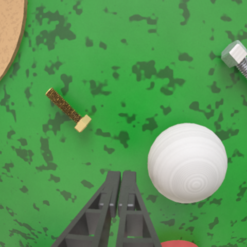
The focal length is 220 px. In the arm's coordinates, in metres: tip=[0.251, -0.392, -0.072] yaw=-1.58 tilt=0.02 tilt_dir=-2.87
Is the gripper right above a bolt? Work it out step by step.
Bolt: pixel (68, 110)
Spot straight below the gripper: (124, 160)
Error right in the picture ≈ -0.028 m
Error up in the picture ≈ 0.032 m
Picture right, in the arm's axes = (cos(yaw), sin(yaw)) = (cos(-1.58), sin(-1.58)) = (-0.009, -1.000)
Picture up, in the arm's axes = (-sin(yaw), cos(yaw)) = (1.000, -0.009)
Move = error right × picture right + error up × picture up = -0.028 × (-0.009, -1.000) + 0.032 × (1.000, -0.009) = (0.032, 0.028) m
New position = tip + move = (0.251, -0.392) + (0.032, 0.028) = (0.283, -0.364) m
Length of the move = √(0.032² + 0.028²) = 0.043 m
Lined up (within 0.02 m)? 0.043 ≥ 0.02, so no
